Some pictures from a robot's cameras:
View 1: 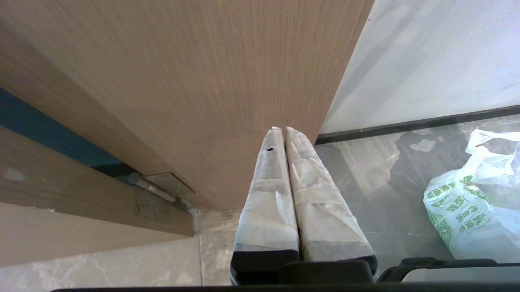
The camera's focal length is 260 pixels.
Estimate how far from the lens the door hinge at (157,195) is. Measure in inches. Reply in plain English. The distance from the camera to the door hinge at (157,195) is 18.4 inches.
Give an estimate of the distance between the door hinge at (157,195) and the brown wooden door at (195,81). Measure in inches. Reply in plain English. Straight-line distance, the door hinge at (157,195) to the brown wooden door at (195,81): 13.5 inches.
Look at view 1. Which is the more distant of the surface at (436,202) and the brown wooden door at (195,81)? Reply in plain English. Between the surface at (436,202) and the brown wooden door at (195,81), the one lying at greater depth is the surface at (436,202).
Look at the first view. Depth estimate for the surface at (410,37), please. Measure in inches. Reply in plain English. The surface at (410,37) is at a depth of 16.1 inches.
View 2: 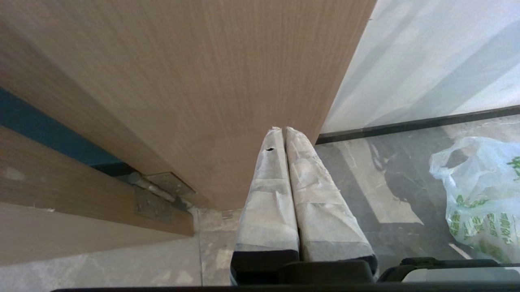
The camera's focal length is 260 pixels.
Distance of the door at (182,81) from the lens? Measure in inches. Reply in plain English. In camera coordinates, the door at (182,81) has a depth of 7.1 inches.
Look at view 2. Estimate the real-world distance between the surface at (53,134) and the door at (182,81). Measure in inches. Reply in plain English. Going straight from the surface at (53,134) to the door at (182,81) covers 5.9 inches.
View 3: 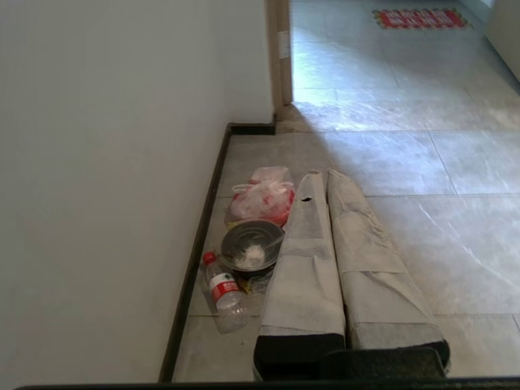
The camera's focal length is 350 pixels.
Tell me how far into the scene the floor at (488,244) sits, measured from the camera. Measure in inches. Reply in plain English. The depth of the floor at (488,244) is 35.3 inches.
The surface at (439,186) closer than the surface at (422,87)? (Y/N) Y
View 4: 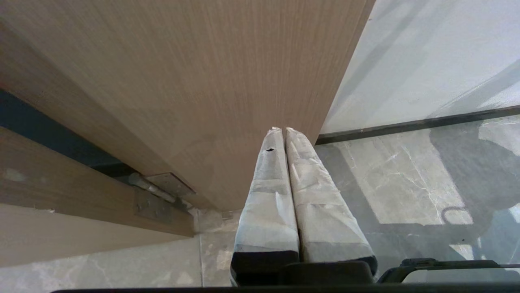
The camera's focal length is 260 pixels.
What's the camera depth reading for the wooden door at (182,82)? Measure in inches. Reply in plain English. From the viewpoint of this photo, the wooden door at (182,82) is 7.1 inches away.
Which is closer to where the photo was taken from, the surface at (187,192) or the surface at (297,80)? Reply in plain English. Of the surface at (187,192) and the surface at (297,80), the camera is closer to the surface at (297,80).
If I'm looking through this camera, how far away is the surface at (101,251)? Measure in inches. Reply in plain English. Measured from the camera, the surface at (101,251) is 25.7 inches away.
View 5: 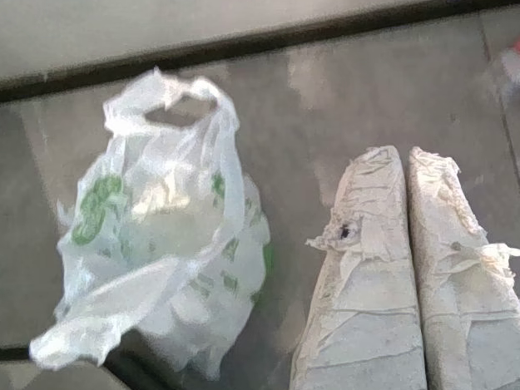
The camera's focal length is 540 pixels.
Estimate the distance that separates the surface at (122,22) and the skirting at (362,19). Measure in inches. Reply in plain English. The surface at (122,22) and the skirting at (362,19) are 11.7 inches apart.
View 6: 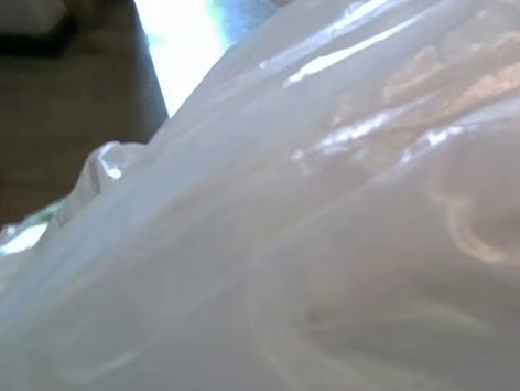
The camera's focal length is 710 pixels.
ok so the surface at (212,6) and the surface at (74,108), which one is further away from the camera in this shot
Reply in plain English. Of the surface at (212,6) and the surface at (74,108), the more distant from the viewpoint is the surface at (212,6).
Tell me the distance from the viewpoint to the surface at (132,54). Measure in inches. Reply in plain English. Along the camera's viewing axis, the surface at (132,54) is 58.3 inches out.
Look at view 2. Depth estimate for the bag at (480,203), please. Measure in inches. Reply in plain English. The bag at (480,203) has a depth from the camera of 20.8 inches.
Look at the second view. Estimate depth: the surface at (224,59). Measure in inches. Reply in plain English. The estimated depth of the surface at (224,59) from the camera is 6.4 inches.
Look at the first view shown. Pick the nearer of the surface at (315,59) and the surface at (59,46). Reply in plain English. Comparing how far the surface at (315,59) and the surface at (59,46) are from the camera, the nearer is the surface at (59,46).
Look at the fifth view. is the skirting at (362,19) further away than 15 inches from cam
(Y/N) Y
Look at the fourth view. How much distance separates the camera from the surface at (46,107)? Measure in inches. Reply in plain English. The z-distance from the camera to the surface at (46,107) is 7.9 inches.
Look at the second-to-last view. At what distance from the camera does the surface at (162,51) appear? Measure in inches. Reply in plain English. The camera depth at the surface at (162,51) is 29.1 inches.
